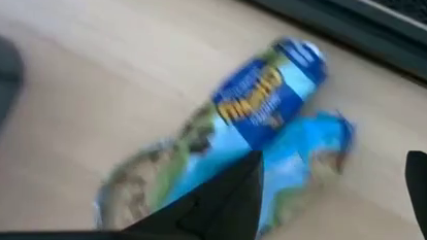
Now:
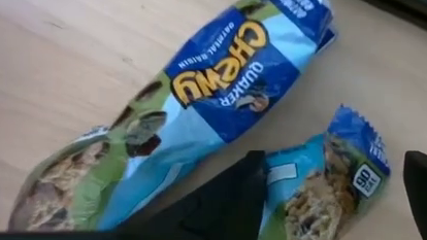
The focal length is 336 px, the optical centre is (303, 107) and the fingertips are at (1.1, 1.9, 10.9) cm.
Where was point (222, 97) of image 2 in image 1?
[252, 118]
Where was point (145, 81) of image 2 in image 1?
[195, 107]
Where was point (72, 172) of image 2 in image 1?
[152, 167]
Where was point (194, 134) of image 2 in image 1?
[233, 142]
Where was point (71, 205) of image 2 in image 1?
[148, 191]
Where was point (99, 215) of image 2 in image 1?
[165, 198]
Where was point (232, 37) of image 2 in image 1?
[259, 79]
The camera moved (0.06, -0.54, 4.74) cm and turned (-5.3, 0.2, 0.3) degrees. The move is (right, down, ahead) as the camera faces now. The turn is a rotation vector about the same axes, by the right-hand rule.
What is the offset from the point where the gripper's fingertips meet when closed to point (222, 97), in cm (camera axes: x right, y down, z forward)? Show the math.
In image 1: (252, 118)
Lens distortion: small
Corrected for the turn = (252, 118) rotated by (5.3, -0.2, -0.3) degrees = (251, 87)
Shift in x = 251 - 222 = 29 px
Pixels from centre = 251 - 303 = -52 px
Depth = (focal length * move right - pixels from centre * move ahead) / shift = (336 * 0.06 - (-52) * 4.74) / 29 = (20.16 - (-246.48)) / 29 = 266.64 / 29 = 9.2 cm
Right of the camera = (x - centre x) * depth / focal length = (222 - 303) * 9.2 / 336 = -2.2 cm
Down from the camera = (y - centre y) * depth / focal length = (97 - 107) * 9.2 / 336 = -0.3 cm
From the fingertips = (right, down, depth) - fingertips = (-2.2, -0.3, 9.2) - (1.1, 1.9, 10.9) = (-3.3, -2.2, -1.7) cm
Is that point where the fingertips would close? no
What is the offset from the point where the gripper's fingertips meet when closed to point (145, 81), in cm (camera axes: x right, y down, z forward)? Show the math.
In image 1: (195, 107)
Lens distortion: small
Corrected for the turn = (195, 107) rotated by (5.3, -0.2, -0.3) degrees = (193, 76)
Shift in x = 193 - 145 = 48 px
Pixels from centre = 193 - 303 = -110 px
Depth = (focal length * move right - pixels from centre * move ahead) / shift = (336 * 0.06 - (-110) * 4.74) / 48 = (20.16 - (-521.4)) / 48 = 541.56 / 48 = 11.3 cm
Right of the camera = (x - centre x) * depth / focal length = (145 - 303) * 11.3 / 336 = -5.3 cm
Down from the camera = (y - centre y) * depth / focal length = (81 - 107) * 11.3 / 336 = -0.9 cm
From the fingertips = (right, down, depth) - fingertips = (-5.3, -0.9, 11.3) - (1.1, 1.9, 10.9) = (-6.4, -2.8, 0.4) cm
Is that point where the fingertips would close? no
